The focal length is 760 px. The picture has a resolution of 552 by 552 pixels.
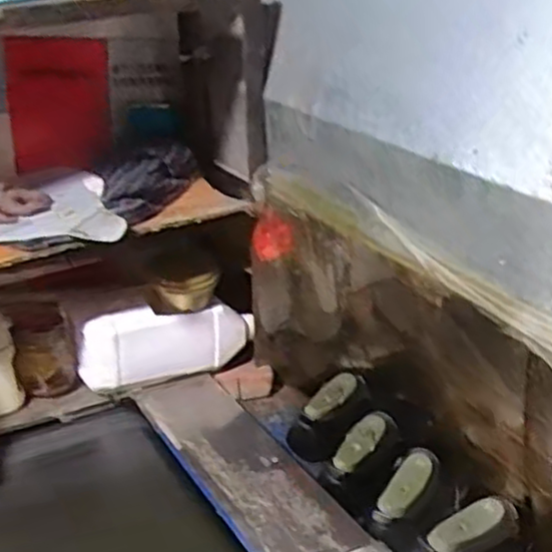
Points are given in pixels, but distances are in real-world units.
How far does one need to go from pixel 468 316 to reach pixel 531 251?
39.1cm

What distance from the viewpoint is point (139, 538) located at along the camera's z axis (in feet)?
3.241

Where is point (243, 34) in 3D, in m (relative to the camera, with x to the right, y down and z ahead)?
(-0.045, -0.347, 1.160)

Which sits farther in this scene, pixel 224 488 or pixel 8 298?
pixel 8 298

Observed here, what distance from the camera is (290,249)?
1119 millimetres

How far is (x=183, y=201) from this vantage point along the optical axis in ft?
3.679

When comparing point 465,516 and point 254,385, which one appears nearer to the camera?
point 465,516

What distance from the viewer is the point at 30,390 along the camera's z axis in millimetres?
1166

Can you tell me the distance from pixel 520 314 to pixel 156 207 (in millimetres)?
555

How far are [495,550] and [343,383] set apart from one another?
1.175 feet

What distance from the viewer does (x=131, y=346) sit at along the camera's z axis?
1141mm

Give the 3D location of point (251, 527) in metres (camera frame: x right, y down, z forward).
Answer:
(-0.029, 0.300, 0.880)

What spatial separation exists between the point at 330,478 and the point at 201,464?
17.4 cm

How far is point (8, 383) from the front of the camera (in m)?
1.128

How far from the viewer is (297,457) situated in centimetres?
108.9

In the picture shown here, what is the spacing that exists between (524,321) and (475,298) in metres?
0.063

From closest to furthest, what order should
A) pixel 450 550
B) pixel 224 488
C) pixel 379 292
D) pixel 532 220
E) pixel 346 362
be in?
pixel 532 220 < pixel 450 550 < pixel 224 488 < pixel 379 292 < pixel 346 362

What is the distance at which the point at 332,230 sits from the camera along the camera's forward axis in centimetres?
100.8

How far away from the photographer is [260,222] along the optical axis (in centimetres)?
114.0

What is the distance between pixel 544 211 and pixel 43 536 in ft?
2.446

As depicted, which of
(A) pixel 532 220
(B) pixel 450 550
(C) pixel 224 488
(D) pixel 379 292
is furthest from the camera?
(D) pixel 379 292

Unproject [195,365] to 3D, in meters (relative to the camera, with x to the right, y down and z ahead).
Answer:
(-0.127, 0.142, 1.203)

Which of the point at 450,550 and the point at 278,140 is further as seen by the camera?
the point at 278,140
